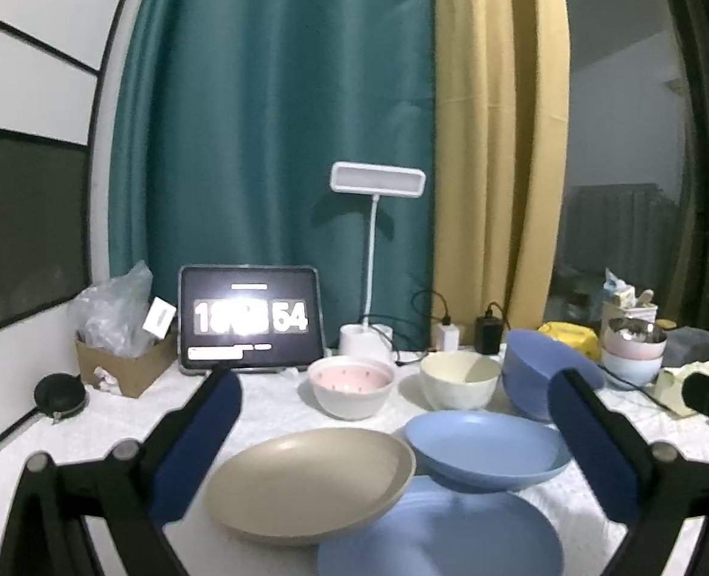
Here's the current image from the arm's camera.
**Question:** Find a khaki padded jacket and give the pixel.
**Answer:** khaki padded jacket not found

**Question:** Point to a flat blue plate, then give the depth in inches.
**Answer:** (442, 561), 9.5 in

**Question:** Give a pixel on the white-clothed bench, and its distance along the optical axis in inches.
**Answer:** (92, 434), 14.0 in

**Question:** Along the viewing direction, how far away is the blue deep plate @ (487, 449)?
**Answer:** approximately 16.0 in

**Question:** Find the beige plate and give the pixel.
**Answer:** (309, 485)

